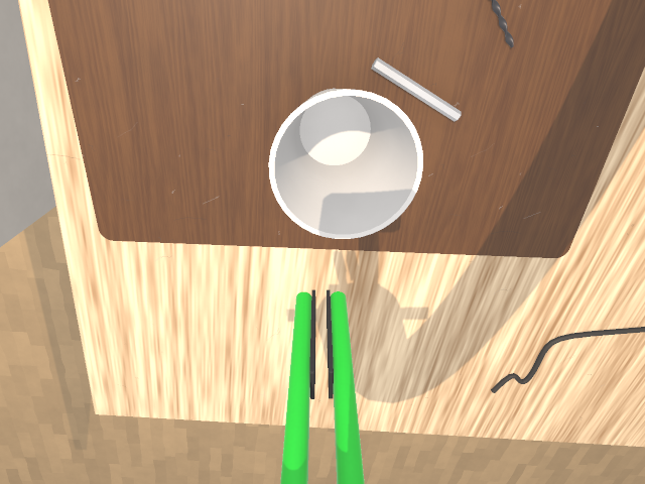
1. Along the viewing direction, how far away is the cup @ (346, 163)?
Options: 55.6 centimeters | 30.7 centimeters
30.7 centimeters
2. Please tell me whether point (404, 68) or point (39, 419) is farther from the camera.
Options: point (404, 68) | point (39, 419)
point (39, 419)
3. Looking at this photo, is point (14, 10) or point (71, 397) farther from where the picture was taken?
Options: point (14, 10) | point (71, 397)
point (71, 397)
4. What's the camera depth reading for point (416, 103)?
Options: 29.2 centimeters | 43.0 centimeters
29.2 centimeters
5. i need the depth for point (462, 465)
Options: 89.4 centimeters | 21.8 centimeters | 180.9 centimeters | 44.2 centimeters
180.9 centimeters
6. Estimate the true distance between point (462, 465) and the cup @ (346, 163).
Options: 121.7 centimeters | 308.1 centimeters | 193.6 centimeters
193.6 centimeters
